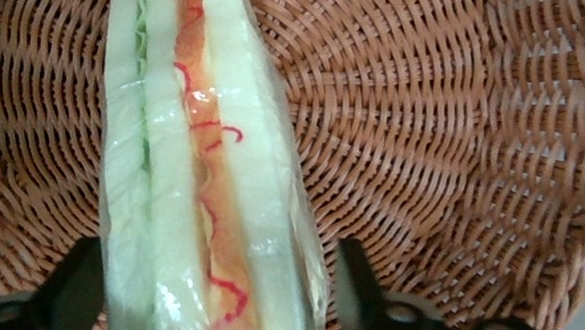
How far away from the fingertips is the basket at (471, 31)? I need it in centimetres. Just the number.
13.3
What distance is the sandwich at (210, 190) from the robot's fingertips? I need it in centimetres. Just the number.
3.9
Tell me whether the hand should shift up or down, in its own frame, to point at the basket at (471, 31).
up
